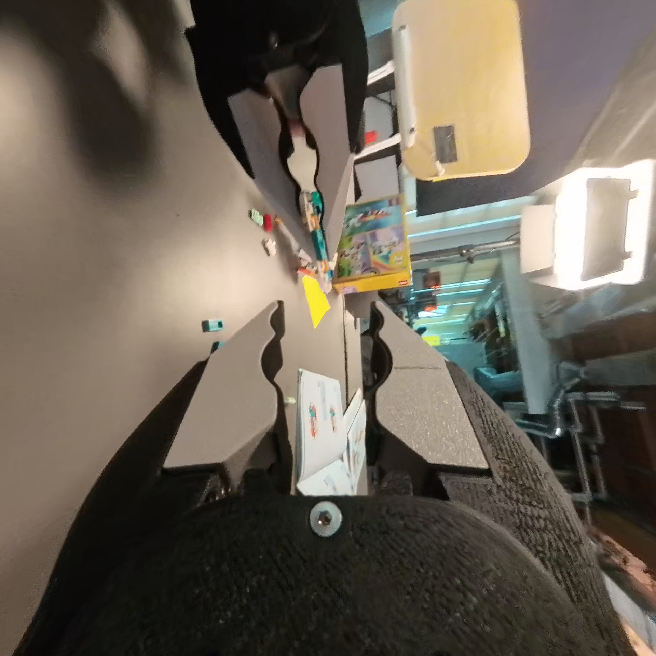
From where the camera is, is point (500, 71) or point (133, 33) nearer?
point (133, 33)

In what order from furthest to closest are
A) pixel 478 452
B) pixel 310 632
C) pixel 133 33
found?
pixel 133 33 > pixel 478 452 > pixel 310 632

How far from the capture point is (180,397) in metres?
0.080

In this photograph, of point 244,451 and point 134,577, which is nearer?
point 134,577

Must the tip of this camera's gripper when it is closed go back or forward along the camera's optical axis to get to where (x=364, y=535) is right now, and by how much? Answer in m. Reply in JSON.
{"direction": "back", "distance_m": 0.105}

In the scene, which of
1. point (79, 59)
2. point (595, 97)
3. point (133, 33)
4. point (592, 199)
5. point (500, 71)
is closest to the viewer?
point (79, 59)

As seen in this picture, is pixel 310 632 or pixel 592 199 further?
pixel 592 199

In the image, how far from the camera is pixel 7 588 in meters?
0.094

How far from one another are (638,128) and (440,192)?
1954 mm

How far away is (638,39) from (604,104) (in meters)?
0.290

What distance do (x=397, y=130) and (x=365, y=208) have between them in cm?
121.2

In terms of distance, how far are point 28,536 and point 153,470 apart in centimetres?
9.0

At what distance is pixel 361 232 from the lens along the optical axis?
544 millimetres

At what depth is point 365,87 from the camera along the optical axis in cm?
14.5

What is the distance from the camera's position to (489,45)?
20.27 inches

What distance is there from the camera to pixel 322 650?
0.037 m

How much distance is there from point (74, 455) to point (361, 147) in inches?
9.25

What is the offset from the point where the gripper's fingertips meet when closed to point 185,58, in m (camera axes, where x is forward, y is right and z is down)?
(0.045, -0.102, -0.180)

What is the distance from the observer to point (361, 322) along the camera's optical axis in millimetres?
2588

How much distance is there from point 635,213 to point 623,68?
1.547 meters

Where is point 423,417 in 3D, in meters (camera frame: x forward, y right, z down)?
(0.074, 0.026, 0.024)

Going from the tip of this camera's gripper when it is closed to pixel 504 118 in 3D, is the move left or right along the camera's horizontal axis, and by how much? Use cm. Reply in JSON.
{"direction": "right", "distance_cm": 33.0}

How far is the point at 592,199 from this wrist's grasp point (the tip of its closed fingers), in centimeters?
60.0

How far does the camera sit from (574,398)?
372.6 cm

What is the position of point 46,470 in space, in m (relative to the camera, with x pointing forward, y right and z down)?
(0.106, -0.108, 0.055)

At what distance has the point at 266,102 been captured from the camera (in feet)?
0.489

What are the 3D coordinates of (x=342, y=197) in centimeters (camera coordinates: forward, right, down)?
(16.8, 0.9, -7.9)
